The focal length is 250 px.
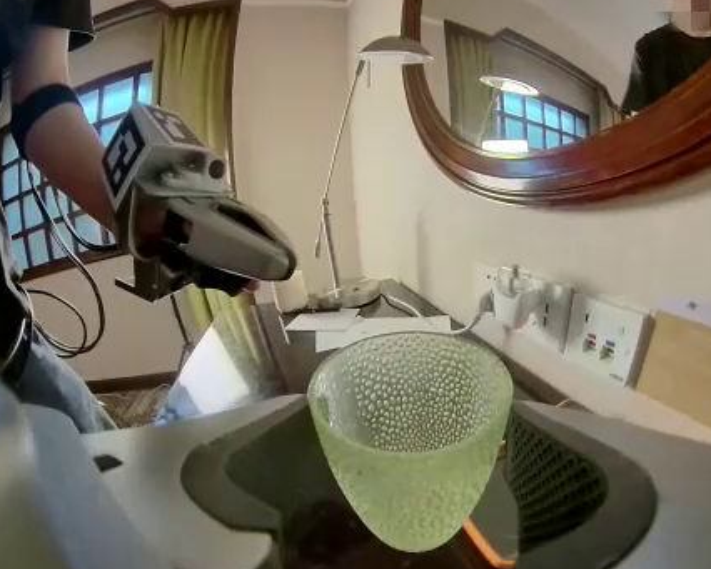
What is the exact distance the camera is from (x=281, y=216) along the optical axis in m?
1.27

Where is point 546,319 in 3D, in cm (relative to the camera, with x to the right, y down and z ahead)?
(24.7, 5.0, 26.7)

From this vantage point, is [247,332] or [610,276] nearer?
[610,276]

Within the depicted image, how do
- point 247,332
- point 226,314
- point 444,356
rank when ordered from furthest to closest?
point 226,314, point 247,332, point 444,356

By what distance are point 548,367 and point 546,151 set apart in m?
0.29

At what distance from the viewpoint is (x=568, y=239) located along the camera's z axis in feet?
0.73

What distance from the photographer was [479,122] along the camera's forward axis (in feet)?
1.08

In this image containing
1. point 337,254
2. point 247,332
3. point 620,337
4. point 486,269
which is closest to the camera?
point 620,337

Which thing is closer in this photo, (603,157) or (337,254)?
(603,157)

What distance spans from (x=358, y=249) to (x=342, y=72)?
98.0 cm

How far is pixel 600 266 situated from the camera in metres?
0.19

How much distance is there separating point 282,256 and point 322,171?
1.21 m

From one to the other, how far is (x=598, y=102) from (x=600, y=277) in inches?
7.43

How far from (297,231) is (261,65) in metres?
0.90

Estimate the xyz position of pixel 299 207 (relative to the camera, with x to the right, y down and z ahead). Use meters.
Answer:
(-0.295, -0.390, 1.279)

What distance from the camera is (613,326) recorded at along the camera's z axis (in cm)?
17.5

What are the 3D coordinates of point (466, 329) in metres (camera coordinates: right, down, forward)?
(0.187, 0.080, 0.398)

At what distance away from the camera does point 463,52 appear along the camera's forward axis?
33.0cm

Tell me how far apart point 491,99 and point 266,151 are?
45.82 inches

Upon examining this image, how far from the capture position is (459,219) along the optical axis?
44.5 cm

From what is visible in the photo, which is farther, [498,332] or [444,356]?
[498,332]

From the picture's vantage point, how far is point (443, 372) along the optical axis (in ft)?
0.34

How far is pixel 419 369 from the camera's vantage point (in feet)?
0.35
